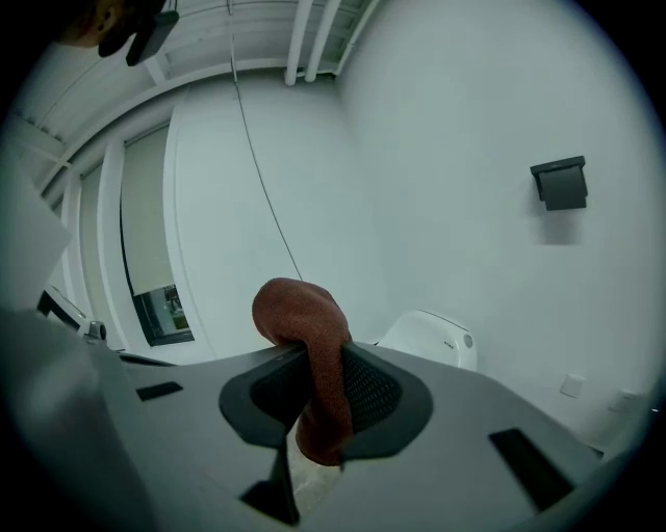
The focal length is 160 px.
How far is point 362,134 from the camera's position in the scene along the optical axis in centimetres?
100.5

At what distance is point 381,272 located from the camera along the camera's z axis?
1.240 meters

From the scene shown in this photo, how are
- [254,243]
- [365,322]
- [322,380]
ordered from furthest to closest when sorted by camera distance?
[365,322], [254,243], [322,380]

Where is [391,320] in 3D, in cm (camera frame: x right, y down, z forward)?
(52.1, 48.8, 128.8)

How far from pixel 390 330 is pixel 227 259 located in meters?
1.077

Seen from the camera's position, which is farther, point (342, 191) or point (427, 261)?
point (342, 191)

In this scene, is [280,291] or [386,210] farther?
[386,210]

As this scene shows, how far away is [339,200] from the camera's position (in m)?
1.119

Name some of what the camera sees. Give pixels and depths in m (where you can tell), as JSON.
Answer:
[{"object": "dark holder", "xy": [562, 183]}, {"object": "cloth", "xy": [296, 311], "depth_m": 0.098}]

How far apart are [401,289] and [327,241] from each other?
0.652 m

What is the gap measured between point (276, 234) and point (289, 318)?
3.312 ft

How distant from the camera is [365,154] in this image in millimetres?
1060

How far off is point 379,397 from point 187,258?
4.201 feet

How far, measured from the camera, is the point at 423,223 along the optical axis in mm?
792

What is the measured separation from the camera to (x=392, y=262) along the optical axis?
1.127m

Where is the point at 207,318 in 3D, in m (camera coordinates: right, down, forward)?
(-0.881, 0.377, 0.905)

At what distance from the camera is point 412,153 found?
695mm

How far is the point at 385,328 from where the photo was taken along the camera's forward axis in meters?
1.276
